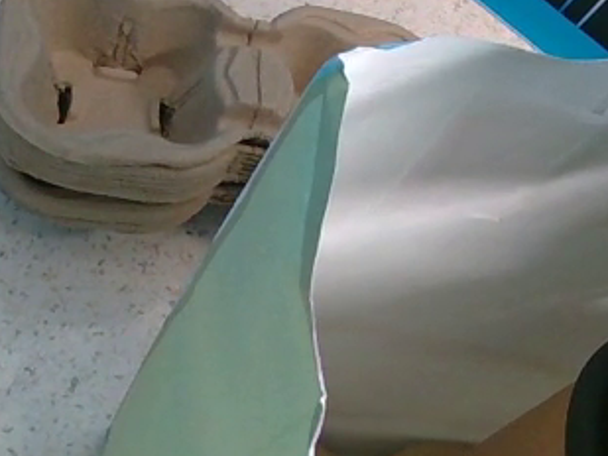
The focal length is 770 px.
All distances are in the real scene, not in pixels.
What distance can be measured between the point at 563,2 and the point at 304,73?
319 mm

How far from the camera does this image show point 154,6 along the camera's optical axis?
340 millimetres

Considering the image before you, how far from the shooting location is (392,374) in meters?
0.28

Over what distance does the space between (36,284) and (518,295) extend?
0.752ft

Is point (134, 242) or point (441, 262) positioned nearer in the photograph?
point (441, 262)

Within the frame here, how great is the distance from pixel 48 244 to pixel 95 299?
0.117ft

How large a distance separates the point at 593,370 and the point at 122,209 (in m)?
0.21

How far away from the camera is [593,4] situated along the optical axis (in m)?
0.59

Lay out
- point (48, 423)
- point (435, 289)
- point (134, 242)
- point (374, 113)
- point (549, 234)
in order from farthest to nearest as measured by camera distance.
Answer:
point (134, 242), point (48, 423), point (435, 289), point (549, 234), point (374, 113)

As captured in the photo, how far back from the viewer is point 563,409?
0.647 ft

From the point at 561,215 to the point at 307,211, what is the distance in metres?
0.09

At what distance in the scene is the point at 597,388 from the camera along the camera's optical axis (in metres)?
0.19

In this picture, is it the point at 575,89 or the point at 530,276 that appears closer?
the point at 575,89

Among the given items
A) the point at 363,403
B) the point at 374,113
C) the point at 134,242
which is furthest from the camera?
the point at 134,242

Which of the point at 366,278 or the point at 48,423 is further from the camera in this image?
the point at 48,423

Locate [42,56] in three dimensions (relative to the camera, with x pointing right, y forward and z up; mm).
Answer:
(-106, 309, 70)

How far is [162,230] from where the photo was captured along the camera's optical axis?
0.35m

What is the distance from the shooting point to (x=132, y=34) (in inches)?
13.69

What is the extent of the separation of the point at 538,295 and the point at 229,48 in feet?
0.60

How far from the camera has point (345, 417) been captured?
31.3 cm

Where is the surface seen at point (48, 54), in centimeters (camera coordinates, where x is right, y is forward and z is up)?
(-10.9, 32.4, 7.4)

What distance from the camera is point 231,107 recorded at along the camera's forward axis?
32.7 cm

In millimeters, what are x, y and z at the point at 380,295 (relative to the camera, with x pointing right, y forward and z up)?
(22, 223, -20)
